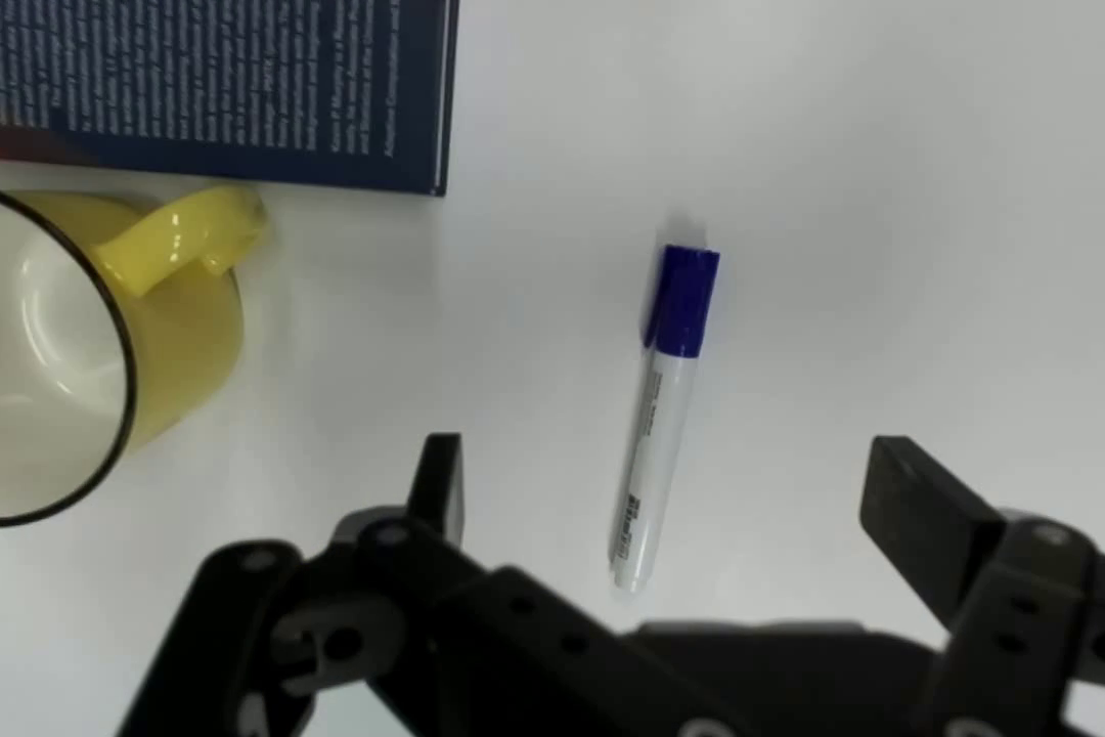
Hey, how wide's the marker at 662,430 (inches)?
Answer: 0.7 in
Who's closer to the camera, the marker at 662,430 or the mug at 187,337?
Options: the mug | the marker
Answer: the mug
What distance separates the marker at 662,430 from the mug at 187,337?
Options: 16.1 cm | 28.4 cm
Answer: 16.1 cm
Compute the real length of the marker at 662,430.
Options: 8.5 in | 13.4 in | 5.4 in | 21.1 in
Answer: 5.4 in
